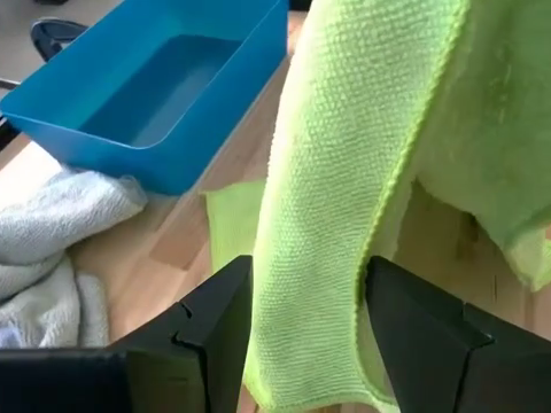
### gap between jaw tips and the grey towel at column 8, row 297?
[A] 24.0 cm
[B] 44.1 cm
A

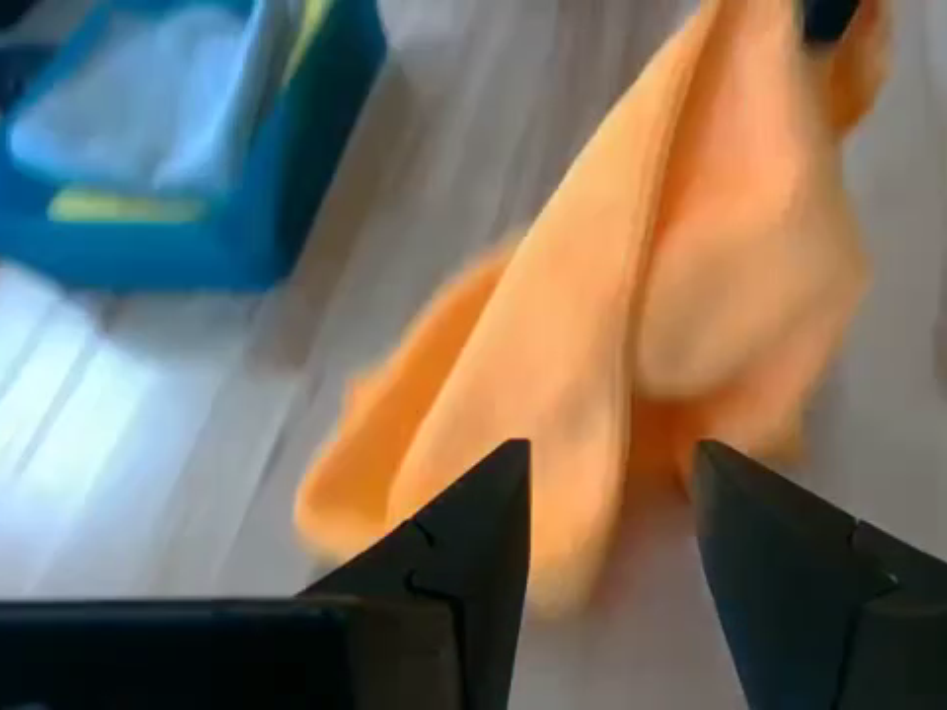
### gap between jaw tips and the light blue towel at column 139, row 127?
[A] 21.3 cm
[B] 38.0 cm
B

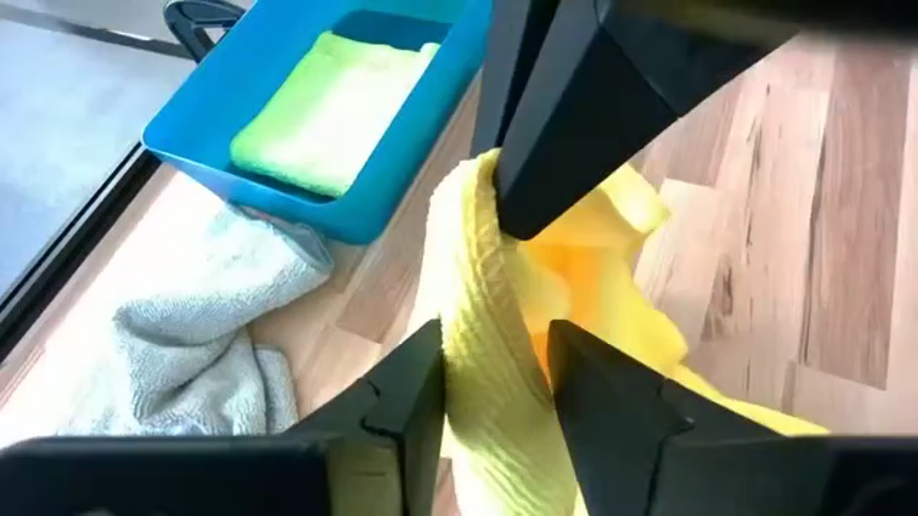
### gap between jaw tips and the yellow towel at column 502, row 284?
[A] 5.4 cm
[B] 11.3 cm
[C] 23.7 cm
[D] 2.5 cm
D

